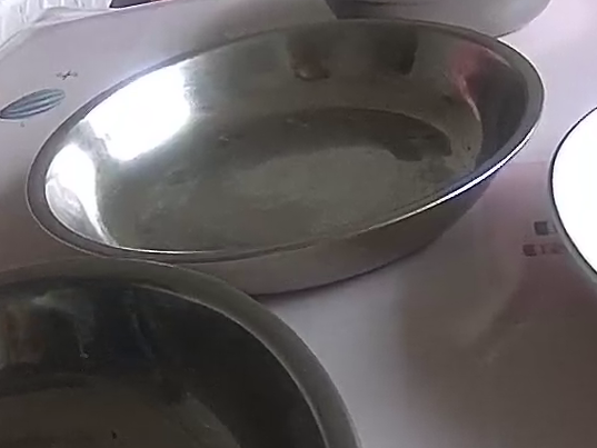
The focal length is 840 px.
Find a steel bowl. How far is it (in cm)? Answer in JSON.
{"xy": [294, 157], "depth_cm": 33.9}
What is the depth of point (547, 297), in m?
0.251
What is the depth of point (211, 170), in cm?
34.3
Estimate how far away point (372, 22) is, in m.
0.355
